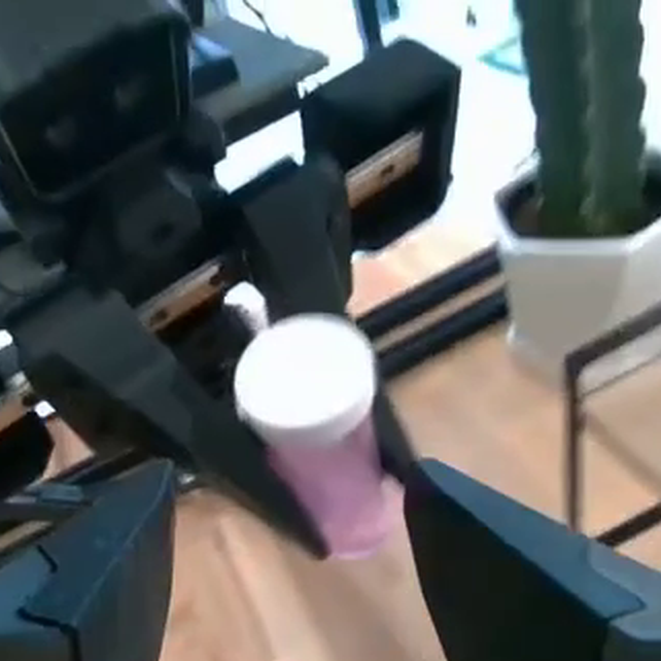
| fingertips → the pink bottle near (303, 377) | 0.027 m |
